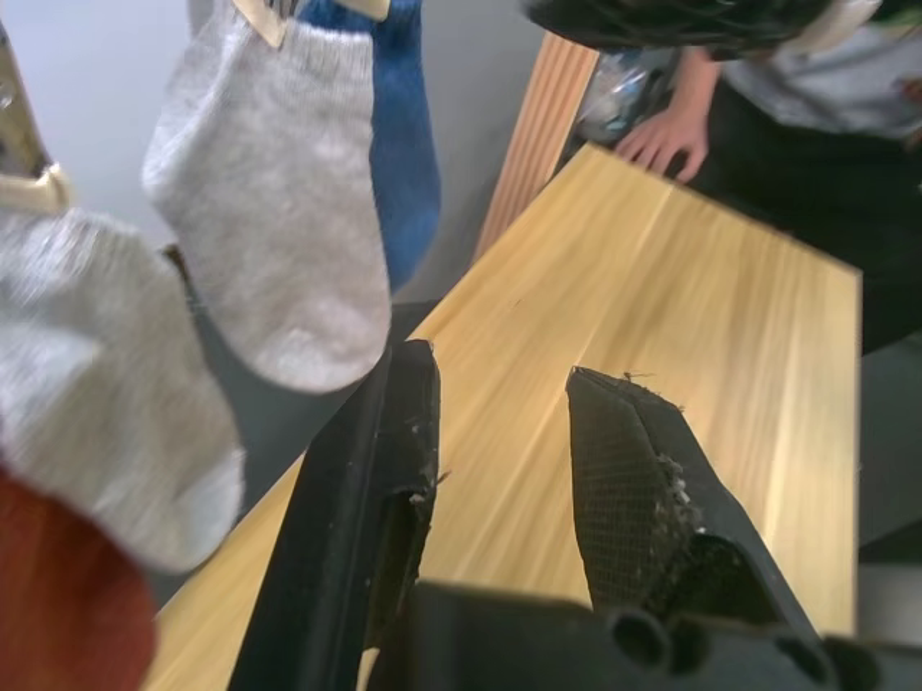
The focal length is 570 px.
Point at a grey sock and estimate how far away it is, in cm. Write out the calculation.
Pixel: (257, 169)
Edges: (155, 205), (370, 189)
Span in the image = √((370 - 155)² + (205 - 189)²) = 216 px
Physical span ≈ 7.6 cm
Depth = focal length · physical span / span in the image = 570 · 7.6 / 216 = 20.1 cm
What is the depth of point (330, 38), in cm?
18.0
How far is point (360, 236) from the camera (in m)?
0.229
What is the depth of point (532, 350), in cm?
36.3
